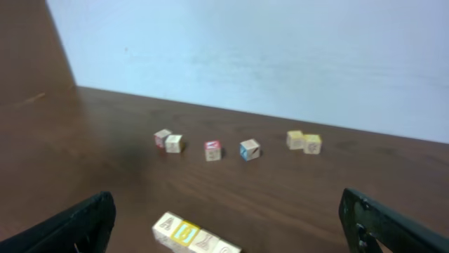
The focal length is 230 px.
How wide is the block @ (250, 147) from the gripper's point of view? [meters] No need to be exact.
The block @ (250, 147) is approximately 0.04 m in width.
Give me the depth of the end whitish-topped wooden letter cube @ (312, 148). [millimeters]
The camera sees the end whitish-topped wooden letter cube @ (312, 148) at a depth of 471 mm.
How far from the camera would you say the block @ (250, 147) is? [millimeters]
The block @ (250, 147) lies at roughly 463 mm from the camera.
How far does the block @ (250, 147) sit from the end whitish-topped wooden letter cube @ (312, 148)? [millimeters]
A straight line from the end whitish-topped wooden letter cube @ (312, 148) to the block @ (250, 147) would be 131 mm long.
